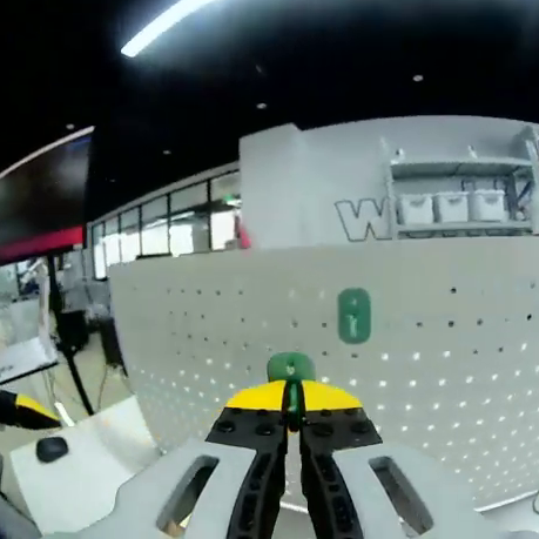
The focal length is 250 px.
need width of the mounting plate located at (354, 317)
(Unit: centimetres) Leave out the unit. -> 2.6
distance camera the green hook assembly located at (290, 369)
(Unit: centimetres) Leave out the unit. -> 12.0
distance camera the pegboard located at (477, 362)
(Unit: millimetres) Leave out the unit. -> 151
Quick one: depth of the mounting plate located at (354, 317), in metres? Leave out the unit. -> 0.187
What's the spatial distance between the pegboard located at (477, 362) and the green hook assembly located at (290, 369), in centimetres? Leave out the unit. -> 15.6
